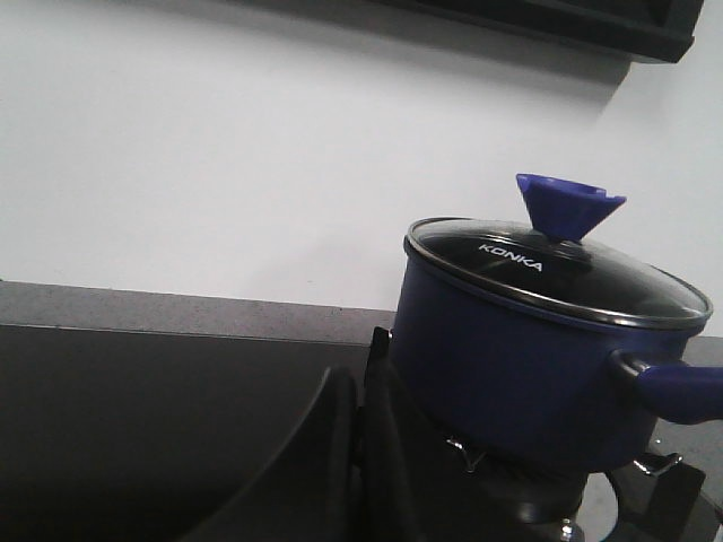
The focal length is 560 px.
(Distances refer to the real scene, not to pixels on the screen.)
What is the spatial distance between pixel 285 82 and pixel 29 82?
210mm

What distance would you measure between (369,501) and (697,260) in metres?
0.72

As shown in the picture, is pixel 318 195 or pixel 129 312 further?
pixel 318 195

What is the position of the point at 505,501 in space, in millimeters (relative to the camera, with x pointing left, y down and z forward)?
(-78, 138, 307)

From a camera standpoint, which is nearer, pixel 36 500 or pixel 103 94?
pixel 36 500

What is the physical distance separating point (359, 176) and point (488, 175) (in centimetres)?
14.0

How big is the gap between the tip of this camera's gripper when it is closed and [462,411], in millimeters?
180

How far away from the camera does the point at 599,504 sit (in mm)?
336

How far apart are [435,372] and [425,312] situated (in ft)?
0.10

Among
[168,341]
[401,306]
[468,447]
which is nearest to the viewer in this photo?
[468,447]

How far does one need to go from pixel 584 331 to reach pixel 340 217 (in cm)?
34.6

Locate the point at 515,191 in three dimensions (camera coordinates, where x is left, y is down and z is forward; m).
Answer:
(-0.166, -0.062, 0.602)

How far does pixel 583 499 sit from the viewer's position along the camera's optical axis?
33.7 centimetres

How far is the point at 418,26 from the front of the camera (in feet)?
1.73

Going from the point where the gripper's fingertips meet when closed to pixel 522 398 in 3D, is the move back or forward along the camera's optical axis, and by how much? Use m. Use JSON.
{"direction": "forward", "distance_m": 0.150}

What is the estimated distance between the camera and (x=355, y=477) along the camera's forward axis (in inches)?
4.09

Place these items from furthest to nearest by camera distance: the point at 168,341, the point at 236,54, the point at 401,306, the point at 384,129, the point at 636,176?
the point at 636,176 → the point at 384,129 → the point at 236,54 → the point at 168,341 → the point at 401,306

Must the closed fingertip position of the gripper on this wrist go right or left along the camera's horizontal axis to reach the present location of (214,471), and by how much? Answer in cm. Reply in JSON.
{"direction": "left", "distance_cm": 8.7}

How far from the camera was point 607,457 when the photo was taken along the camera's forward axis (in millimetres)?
277

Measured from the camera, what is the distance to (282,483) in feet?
0.23

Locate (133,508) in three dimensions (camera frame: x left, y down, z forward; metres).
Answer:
(0.119, 0.136, 0.294)

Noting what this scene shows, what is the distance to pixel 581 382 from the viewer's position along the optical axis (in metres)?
0.26

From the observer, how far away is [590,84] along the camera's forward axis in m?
0.58

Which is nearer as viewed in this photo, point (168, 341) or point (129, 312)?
point (168, 341)

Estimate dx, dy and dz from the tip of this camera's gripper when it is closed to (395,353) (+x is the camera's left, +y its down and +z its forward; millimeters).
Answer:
(-20, 29, 213)

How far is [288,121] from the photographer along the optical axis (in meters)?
0.53

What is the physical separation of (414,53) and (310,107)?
113mm
